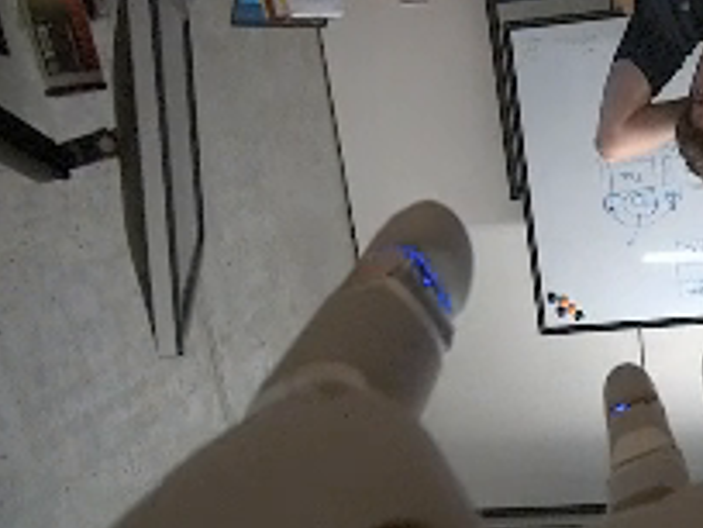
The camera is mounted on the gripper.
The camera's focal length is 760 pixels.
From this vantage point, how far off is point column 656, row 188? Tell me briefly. Roughly 1.86 m.
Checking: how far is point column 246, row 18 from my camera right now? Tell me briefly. Roughly 1.69 m from the viewpoint.
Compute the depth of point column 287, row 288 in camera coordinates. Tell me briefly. About 2.20 m from the camera.
